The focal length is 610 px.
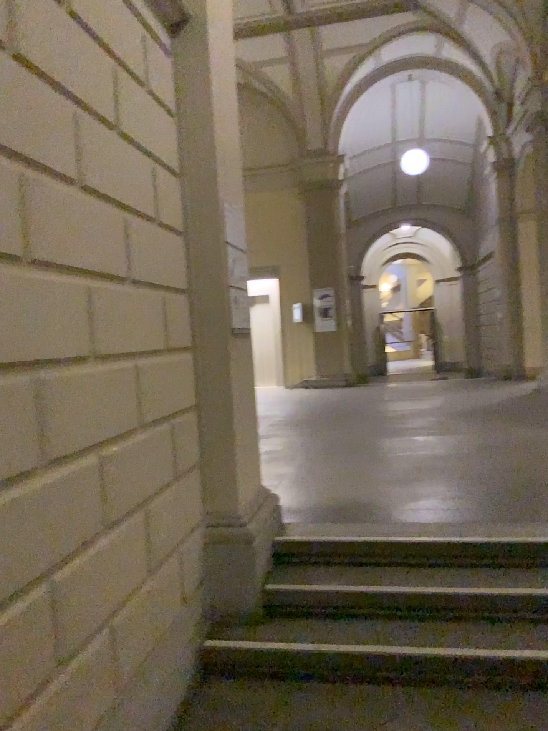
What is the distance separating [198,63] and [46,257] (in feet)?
5.95

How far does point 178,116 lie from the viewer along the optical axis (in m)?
2.91

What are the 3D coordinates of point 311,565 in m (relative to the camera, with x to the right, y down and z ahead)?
(0.20, 1.07, 3.28)

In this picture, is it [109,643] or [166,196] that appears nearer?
[109,643]

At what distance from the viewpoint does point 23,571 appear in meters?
1.57

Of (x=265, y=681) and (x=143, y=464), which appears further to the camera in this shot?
(x=265, y=681)

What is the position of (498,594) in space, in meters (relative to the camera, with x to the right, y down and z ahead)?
(1.06, 1.08, 2.91)

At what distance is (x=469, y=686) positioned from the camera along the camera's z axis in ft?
8.37

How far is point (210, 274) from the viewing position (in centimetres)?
316

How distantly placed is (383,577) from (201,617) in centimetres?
93

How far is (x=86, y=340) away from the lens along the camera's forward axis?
1963 millimetres

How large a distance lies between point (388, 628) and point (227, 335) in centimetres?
162

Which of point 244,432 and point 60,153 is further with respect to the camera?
point 244,432

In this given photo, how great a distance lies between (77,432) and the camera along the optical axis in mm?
1879

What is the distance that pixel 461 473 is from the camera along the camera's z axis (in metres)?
4.42

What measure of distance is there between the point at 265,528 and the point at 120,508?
1.44 meters

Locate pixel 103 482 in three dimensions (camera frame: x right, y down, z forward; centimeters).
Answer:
(-57, 39, 203)

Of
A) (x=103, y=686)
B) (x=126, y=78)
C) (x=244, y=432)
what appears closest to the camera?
(x=103, y=686)

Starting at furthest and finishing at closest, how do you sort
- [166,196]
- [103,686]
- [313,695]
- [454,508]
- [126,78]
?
[454,508]
[166,196]
[313,695]
[126,78]
[103,686]

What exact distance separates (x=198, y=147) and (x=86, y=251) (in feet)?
4.34

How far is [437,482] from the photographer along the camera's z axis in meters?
4.28

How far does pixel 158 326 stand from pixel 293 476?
7.89 feet

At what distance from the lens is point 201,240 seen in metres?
3.10
